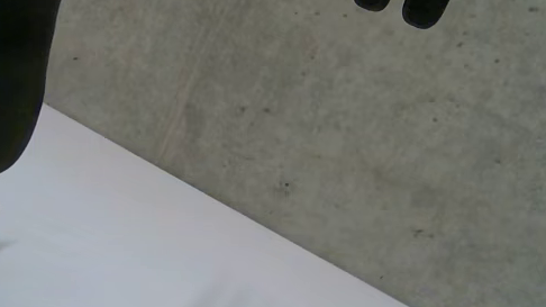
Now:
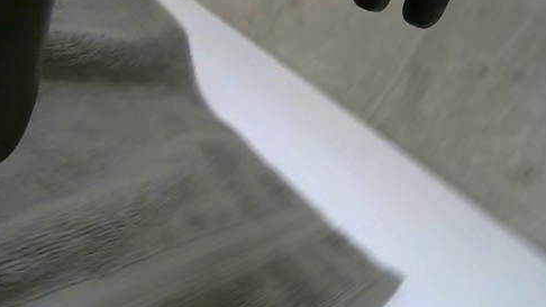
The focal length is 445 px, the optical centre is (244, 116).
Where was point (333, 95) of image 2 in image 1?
[123, 143]
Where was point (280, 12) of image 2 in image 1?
[62, 69]
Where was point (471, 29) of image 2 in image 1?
[228, 76]
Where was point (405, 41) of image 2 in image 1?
[178, 88]
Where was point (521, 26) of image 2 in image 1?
[263, 71]
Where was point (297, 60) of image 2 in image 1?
[85, 113]
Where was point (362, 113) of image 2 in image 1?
[151, 156]
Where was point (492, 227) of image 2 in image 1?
[266, 237]
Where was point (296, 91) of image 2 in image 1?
[84, 146]
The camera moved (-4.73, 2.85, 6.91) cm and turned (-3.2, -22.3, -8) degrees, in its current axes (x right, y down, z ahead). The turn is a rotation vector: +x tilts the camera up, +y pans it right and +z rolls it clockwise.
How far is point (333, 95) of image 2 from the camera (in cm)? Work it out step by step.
Match in image 1: (123, 143)
Lens distortion: small
Corrected for the turn = (123, 143) rotated by (3.2, 22.3, 8) degrees = (298, 113)
Disparity in x = 298 - 333 = -35 px
Pixels from centre = 298 - 244 = 54 px
Depth = (focal length · move right - pixels from centre · move ahead) / disparity = (445 · (-4.73) - 54 · 6.91) / (-35) = (-2104.85 - 373.14) / (-35) = -2477.99 / (-35) = 70.8 cm
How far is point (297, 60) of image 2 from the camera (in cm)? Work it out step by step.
Match in image 1: (85, 113)
Lens distortion: small
Corrected for the turn = (85, 113) rotated by (3.2, 22.3, 8) degrees = (267, 80)
Disparity in x = 267 - 297 = -30 px
Pixels from centre = 267 - 244 = 23 px
Depth = (focal length · move right - pixels from centre · move ahead) / disparity = (445 · (-4.73) - 23 · 6.91) / (-30) = (-2104.85 - 158.93) / (-30) = -2263.78 / (-30) = 75.5 cm
